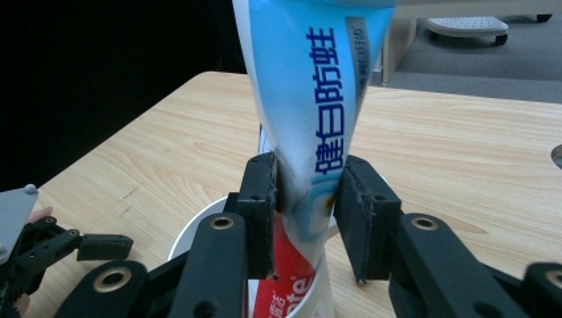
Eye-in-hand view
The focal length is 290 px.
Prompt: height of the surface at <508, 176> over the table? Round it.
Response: 0 in

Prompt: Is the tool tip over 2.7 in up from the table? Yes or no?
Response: yes

